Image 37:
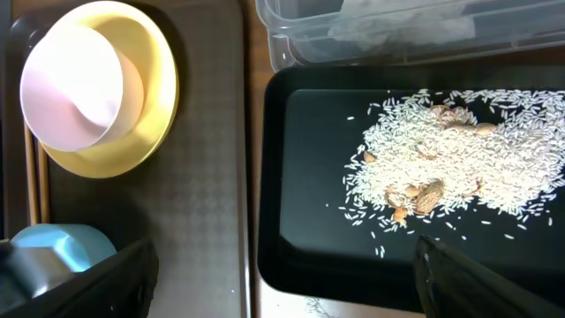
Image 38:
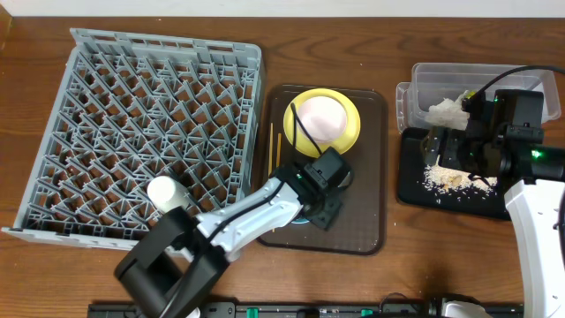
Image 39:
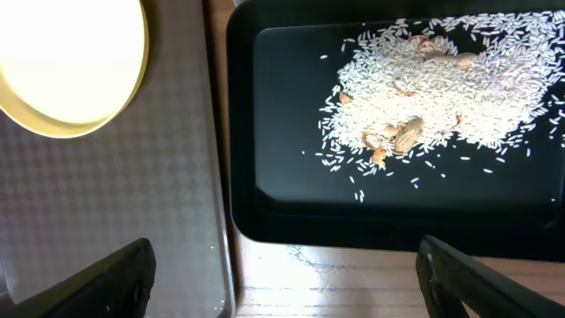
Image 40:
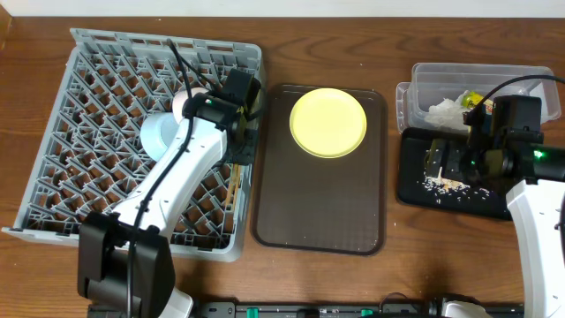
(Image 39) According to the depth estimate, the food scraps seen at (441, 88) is 22.5 cm from the camera.
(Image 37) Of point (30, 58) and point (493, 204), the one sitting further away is point (30, 58).
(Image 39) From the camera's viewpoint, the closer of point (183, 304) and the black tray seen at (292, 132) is the black tray seen at (292, 132).
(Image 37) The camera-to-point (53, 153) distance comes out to 30.9 cm.
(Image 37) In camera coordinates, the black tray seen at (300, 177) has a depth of 27.1 cm.
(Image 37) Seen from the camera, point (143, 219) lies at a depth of 30.8 cm.
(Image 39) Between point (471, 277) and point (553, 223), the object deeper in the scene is point (553, 223).
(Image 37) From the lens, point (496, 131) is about 23.3 cm away.
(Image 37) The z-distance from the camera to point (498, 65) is 22.4 cm.
